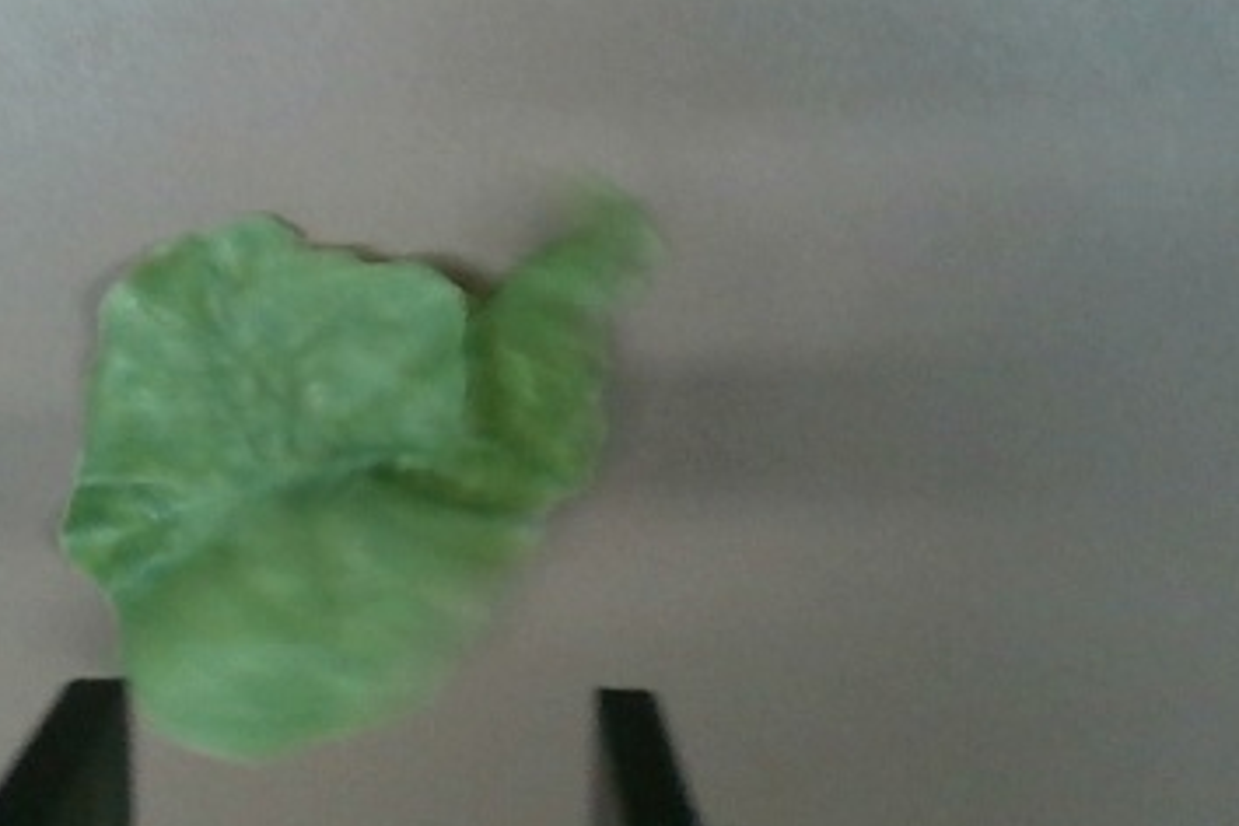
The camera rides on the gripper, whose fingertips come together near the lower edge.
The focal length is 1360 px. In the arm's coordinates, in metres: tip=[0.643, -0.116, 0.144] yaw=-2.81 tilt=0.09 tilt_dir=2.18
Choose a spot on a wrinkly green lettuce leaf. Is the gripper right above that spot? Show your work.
Wrinkly green lettuce leaf: pixel (330, 481)
Where the gripper would land: (383, 461)
Gap right in the picture ≈ -0.012 m
Gap up in the picture ≈ -0.005 m
Picture right, in the arm's axes = (cos(yaw), sin(yaw)) = (cos(-2.81), sin(-2.81)) = (-0.946, -0.326)
Picture up, in the arm's axes = (-sin(yaw), cos(yaw)) = (0.326, -0.946)
Move = gap right × picture right + gap up × picture up = -0.012 × (-0.946, -0.326) + (-0.005) × (0.326, -0.946) = (0.010, 0.009) m
Target = tip + move = (0.643, -0.116) + (0.010, 0.009) = (0.653, -0.107) m
Length of the move = √(0.010² + 0.009²) = 0.013 m
Lined up (within 0.02 m)? 0.013 < 0.02, so yes
